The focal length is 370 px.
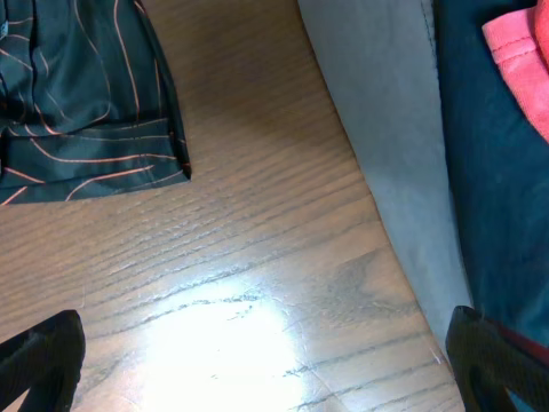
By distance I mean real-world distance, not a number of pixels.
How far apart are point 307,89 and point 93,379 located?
0.678ft

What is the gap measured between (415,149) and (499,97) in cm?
4.1

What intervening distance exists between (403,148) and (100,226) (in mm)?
169

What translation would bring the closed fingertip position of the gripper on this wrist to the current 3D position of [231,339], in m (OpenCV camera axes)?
(-0.022, 0.043, 0.120)

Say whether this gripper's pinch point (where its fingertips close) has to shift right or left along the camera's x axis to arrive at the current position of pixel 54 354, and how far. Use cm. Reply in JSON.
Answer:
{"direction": "left", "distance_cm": 4.7}

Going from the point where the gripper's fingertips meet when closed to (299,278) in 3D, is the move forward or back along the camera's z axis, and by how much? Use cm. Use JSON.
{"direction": "forward", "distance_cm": 11.8}

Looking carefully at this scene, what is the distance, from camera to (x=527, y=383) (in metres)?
0.068

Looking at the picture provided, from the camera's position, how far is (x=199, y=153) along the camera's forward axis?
0.668 feet

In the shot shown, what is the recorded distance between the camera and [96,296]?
0.208 metres

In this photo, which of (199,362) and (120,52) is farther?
(199,362)

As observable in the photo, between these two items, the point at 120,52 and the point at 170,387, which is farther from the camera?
the point at 170,387

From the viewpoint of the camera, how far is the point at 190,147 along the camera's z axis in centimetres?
20.3

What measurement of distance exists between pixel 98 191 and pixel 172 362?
10.7 cm

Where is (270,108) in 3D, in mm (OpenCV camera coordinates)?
(-2, -53, 203)

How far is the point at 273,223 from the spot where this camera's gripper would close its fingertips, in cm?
11.7

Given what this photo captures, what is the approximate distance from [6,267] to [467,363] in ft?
0.751

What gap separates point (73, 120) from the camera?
0.197 metres

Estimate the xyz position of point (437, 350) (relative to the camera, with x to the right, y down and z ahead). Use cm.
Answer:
(9.6, 8.5, 22.2)

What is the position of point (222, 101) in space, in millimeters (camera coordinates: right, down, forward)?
(-28, -57, 201)

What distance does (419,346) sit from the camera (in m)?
0.221

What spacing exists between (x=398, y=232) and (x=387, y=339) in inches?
2.65

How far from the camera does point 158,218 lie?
0.206 metres

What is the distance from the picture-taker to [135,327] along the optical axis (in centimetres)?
21.1

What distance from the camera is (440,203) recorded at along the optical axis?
0.633 feet
